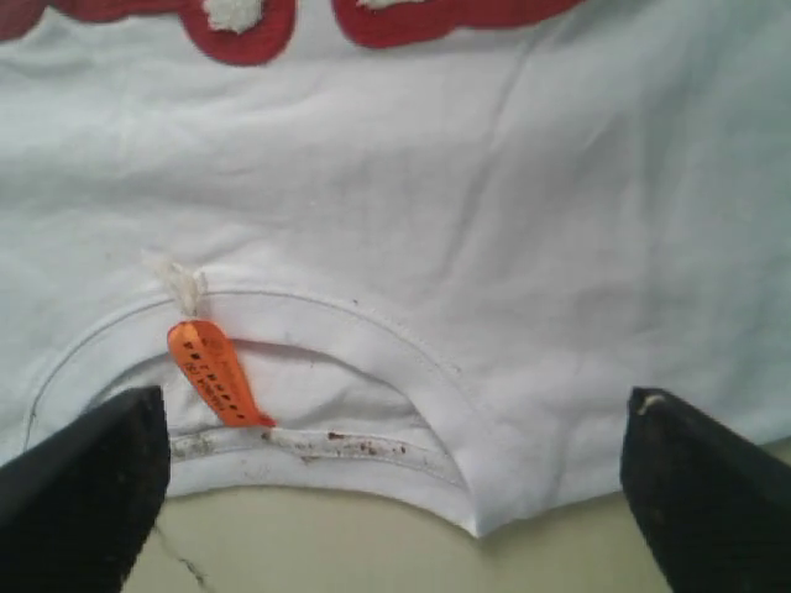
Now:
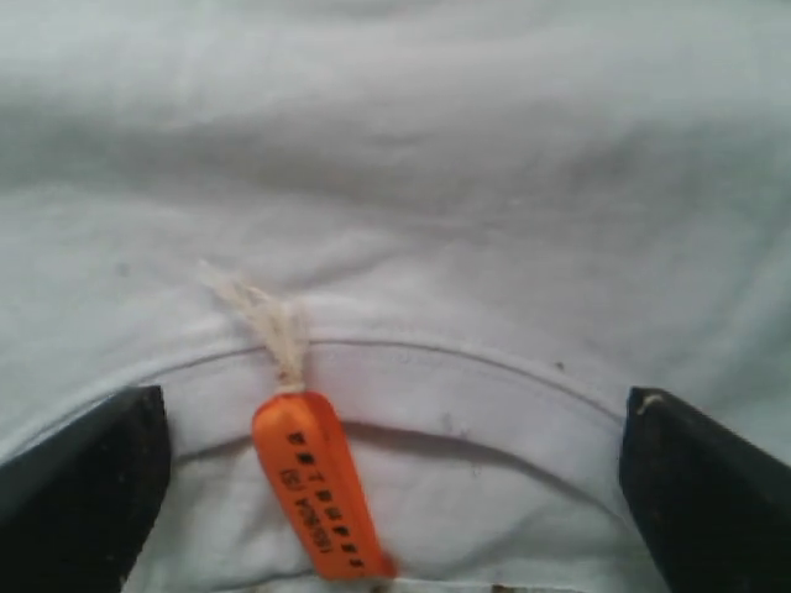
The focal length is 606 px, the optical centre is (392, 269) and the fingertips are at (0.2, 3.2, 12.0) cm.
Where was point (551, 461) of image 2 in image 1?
[352, 358]
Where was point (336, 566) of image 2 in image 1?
[230, 418]
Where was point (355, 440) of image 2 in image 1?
[240, 349]
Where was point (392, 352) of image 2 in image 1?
[254, 297]
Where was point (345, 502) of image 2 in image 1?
[225, 380]
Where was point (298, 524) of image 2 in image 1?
[203, 394]
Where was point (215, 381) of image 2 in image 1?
[163, 316]
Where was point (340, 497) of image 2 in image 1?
[222, 378]
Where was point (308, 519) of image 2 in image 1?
[206, 390]
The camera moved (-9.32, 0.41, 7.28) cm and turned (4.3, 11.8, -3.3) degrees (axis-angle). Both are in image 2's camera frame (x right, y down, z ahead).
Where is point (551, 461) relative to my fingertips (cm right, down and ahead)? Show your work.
Same point in image 1: (352, 358)
Lens distortion: small
Without the rotation = (352, 358) rotated by (-4.3, -11.8, 3.3) degrees = (215, 403)
Shift in x = 215 - 551 = -336 px
Pixels from centre = 215 - 392 = -177 px
Depth = (focal length * move right - pixels from centre * move ahead) / shift = (606 * (-9.32) - (-177) * 7.28) / (-336) = (-5647.92 - (-1288.56)) / (-336) = -4359.36 / (-336) = 13.0 cm
Right of the camera = (x - centre x) * depth / focal length = (551 - 392) * 13.0 / 606 = 3.4 cm
Down from the camera = (y - centre y) * depth / focal length = (461 - 269) * 13.0 / 606 = 4.1 cm
Offset = (right, down, depth) - fingertips = (3.4, 4.1, 13.0) - (0.2, 3.2, 12.0) = (3.2, 0.9, 1.0) cm
Between the fingers? maybe
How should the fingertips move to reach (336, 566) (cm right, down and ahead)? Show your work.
Same point in image 1: (230, 418)
Lens distortion: small
Without the rotation = (230, 418) rotated by (-4.3, -11.8, 3.3) degrees = (70, 468)
Shift in x = 70 - 336 = -266 px
Pixels from centre = 70 - 392 = -322 px
Depth = (focal length * move right - pixels from centre * move ahead) / shift = (606 * (-9.32) - (-322) * 7.28) / (-266) = (-5647.92 - (-2344.16)) / (-266) = -3303.76 / (-266) = 12.4 cm
Right of the camera = (x - centre x) * depth / focal length = (336 - 392) * 12.4 / 606 = -1.1 cm
Down from the camera = (y - centre y) * depth / focal length = (566 - 269) * 12.4 / 606 = 6.1 cm
Offset = (right, down, depth) - fingertips = (-1.1, 6.1, 12.4) - (0.2, 3.2, 12.0) = (-1.3, 2.9, 0.4) cm
Between the fingers? no
